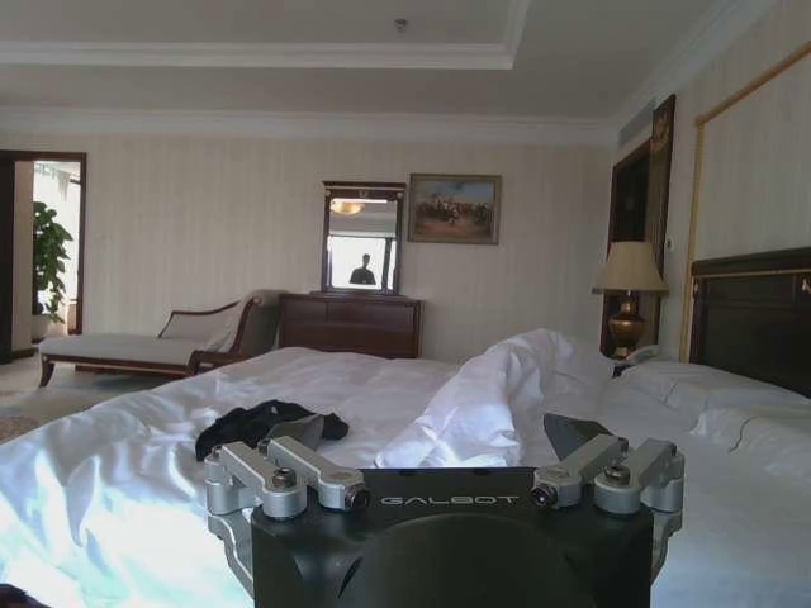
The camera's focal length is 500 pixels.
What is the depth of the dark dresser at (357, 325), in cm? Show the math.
Real size ≈ 112.6 cm
Endpoints: (280, 322), (420, 328)
Apparent size = sqrt((420 - 280)^2 + (328 - 322)^2) = 140 px
Distance = focal length * real size / apparent size = 500 * 112.6 / 140 = 402.1 cm
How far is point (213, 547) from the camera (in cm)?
79.2
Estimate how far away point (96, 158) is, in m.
4.62
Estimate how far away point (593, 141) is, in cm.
422.2
